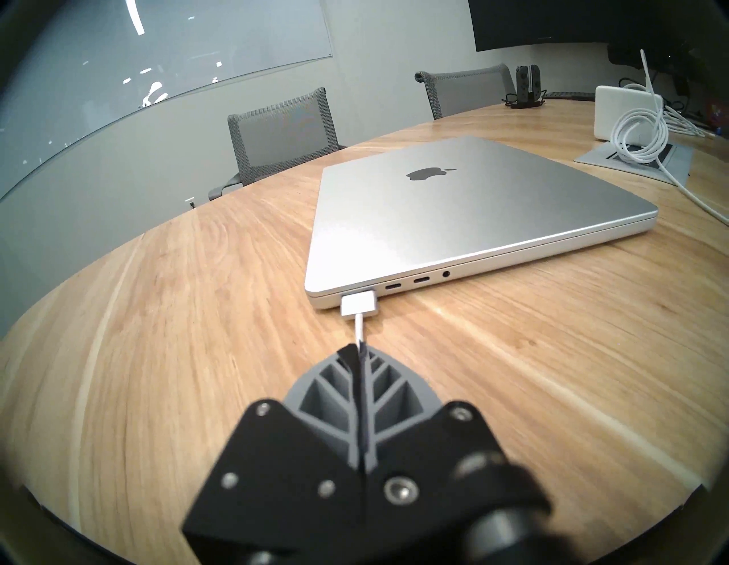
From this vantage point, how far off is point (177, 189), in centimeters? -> 185.6 cm
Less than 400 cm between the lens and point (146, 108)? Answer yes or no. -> yes
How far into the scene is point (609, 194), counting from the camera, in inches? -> 6.4 in
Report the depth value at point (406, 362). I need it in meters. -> 0.114 m
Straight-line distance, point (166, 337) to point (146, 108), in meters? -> 2.262 m
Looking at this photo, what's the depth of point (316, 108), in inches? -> 43.3 in
